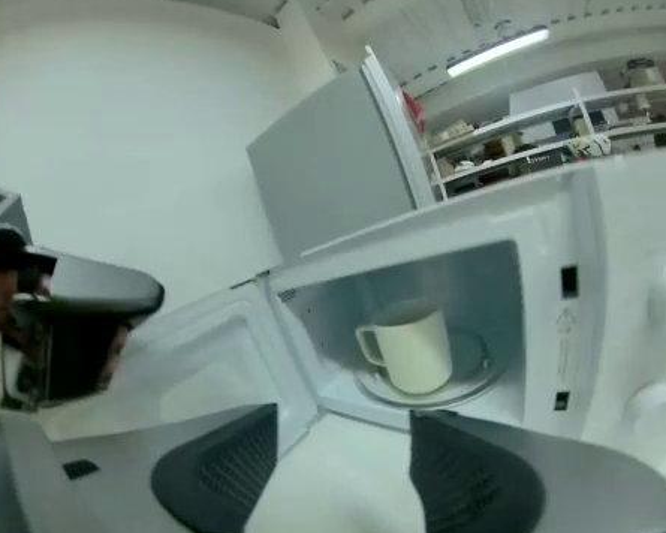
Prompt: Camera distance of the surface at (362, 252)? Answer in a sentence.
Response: Looking through the camera, the surface at (362, 252) is about 0.20 m away.

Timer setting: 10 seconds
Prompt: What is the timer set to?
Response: The timer is set to 10 seconds.

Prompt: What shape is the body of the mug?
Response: The mug's body is roughly cylindrical.

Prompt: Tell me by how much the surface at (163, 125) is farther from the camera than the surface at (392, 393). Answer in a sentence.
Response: Relative to the camera, the surface at (163, 125) is deeper than the surface at (392, 393) by 0.42 m.

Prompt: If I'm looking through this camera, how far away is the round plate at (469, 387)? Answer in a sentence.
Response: The distance from the camera to the round plate at (469, 387) is 0.23 m.

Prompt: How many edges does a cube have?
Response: A cube has 12 edges.

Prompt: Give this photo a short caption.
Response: Gripper approaching a mug in a microwave

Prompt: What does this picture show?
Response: A robot gripper faces an open white microwave with a pale mug inside, with a cabinet-like panel and cluttered shelves in the background.

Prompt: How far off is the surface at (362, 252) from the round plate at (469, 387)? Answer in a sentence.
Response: The vector from the round plate at (469, 387) to the surface at (362, 252) has a length of 0.22 m.

